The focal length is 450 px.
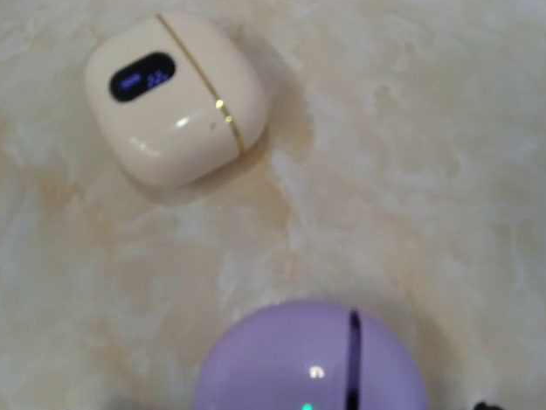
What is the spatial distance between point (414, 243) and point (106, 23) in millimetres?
131

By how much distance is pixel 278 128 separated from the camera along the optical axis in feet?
0.431

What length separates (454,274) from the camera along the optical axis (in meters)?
0.112

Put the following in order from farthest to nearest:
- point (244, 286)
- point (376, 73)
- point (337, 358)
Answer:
point (376, 73) → point (244, 286) → point (337, 358)

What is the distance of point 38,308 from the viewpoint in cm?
11.2

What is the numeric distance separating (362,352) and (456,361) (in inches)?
1.34

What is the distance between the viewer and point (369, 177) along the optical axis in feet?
0.407

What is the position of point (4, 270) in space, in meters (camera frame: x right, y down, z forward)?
(-0.077, 0.019, 0.116)

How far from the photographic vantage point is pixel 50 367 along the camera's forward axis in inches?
4.15

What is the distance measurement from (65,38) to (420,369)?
0.160m

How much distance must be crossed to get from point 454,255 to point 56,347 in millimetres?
109

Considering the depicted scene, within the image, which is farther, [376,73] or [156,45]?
[376,73]

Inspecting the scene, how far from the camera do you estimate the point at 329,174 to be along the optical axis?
12.5 centimetres

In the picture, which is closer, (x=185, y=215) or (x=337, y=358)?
(x=337, y=358)

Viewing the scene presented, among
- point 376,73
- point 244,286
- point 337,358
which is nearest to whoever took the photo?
point 337,358

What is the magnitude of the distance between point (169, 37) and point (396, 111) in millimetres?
70

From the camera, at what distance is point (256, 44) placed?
14.5cm

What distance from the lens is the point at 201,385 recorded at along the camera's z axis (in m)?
0.090

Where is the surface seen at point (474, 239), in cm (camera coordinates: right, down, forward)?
(5.5, 1.0, 11.6)

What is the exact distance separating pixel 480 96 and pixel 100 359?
0.137 m

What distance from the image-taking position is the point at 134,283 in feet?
0.374

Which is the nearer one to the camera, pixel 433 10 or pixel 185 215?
pixel 185 215

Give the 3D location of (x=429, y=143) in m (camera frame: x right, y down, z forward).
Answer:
(0.046, -0.018, 0.128)
